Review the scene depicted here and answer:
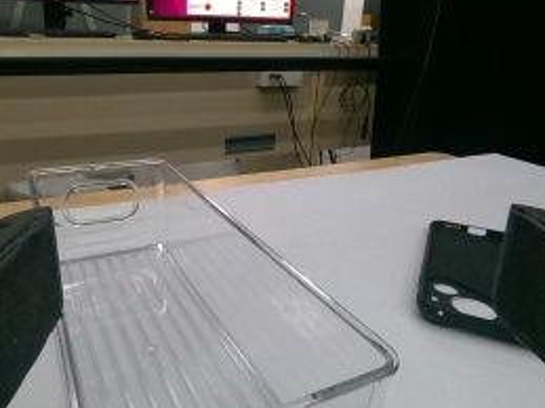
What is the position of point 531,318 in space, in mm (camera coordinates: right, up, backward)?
(46, -20, -86)

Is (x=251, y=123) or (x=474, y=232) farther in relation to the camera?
(x=251, y=123)

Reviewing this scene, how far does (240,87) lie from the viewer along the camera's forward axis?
1.603 meters

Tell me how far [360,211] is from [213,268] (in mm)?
235

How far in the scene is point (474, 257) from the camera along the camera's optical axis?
390 millimetres

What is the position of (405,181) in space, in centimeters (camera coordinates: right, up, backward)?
(16.0, 2.7, -57.6)

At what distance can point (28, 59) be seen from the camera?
0.963 m

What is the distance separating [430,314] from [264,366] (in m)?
0.122

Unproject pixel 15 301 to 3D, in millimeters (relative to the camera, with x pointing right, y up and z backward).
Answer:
(-43, -16, -72)

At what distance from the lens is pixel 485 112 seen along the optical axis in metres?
1.541

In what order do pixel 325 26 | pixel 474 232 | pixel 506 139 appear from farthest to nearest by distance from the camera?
pixel 325 26 > pixel 506 139 > pixel 474 232

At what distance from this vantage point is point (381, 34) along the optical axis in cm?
155.8

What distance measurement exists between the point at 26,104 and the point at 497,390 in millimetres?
1383

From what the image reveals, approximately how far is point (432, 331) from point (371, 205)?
0.213 metres

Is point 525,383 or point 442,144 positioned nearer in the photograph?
point 525,383

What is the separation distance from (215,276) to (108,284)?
0.281 ft

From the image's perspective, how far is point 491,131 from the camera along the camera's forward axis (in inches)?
59.99

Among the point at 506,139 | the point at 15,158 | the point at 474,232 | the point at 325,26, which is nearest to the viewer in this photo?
the point at 474,232

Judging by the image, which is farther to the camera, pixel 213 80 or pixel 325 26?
pixel 325 26

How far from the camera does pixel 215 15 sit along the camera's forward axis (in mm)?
1801

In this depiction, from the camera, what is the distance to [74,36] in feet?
4.877

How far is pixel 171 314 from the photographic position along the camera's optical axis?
0.285m

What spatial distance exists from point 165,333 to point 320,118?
161.8cm
